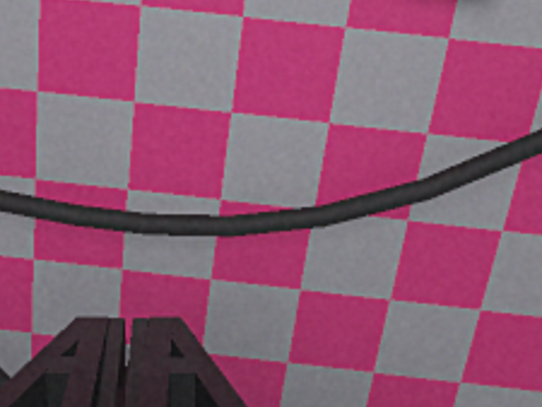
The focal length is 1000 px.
How far is the spot at pixel <311, 275> from where the picture was taken, in cm? Around 27.4 cm
Determine the distance from the spot at pixel <280, 311> to the spot at pixel <311, 275>. Answer in cm. Around 1.4 cm
Quick check: how far is the spot at pixel <408, 302> from the spot at pixel <83, 66>, in cm? Around 10.8 cm
distance camera the spot at pixel <83, 66>
Answer in cm. Around 24.6 cm
Give me the depth of the spot at pixel <408, 302>. Answer in cm. Around 27.8 cm
Estimate the distance between the camera and the spot at pixel <280, 311>. Answer in cm. Around 27.9 cm
Could you estimate how far the spot at pixel <540, 237> is from the camera, in cm? Around 26.9 cm
